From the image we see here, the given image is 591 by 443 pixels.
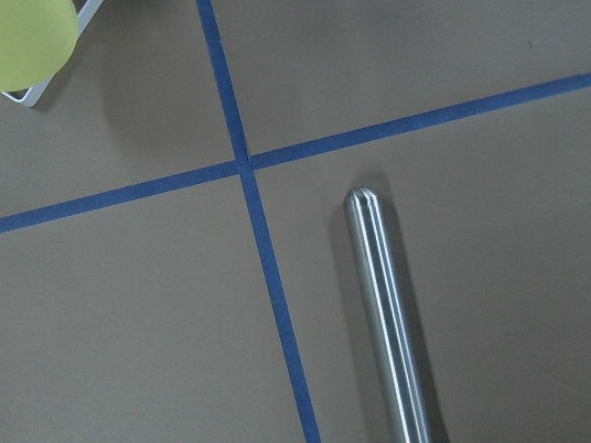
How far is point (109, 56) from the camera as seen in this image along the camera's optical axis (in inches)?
13.23

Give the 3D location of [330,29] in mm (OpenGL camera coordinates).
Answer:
(23, 128, -341)

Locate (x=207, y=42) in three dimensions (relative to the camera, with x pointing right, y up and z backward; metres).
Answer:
(-0.058, 0.119, -0.338)

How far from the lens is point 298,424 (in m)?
0.34

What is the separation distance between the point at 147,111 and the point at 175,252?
96 millimetres

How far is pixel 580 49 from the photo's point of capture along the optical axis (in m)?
0.35

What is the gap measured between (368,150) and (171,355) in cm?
18.9

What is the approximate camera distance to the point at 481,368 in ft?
1.13

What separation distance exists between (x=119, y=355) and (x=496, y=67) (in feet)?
1.03

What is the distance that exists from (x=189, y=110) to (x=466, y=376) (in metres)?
0.26

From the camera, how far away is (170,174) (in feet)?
1.11

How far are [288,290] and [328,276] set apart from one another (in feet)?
0.09

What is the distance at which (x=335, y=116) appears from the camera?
341mm

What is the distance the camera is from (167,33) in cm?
33.7

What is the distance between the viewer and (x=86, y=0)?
0.32m

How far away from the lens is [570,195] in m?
0.35

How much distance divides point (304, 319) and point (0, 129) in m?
0.24

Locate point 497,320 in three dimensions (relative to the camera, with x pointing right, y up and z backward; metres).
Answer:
(0.134, -0.065, -0.346)
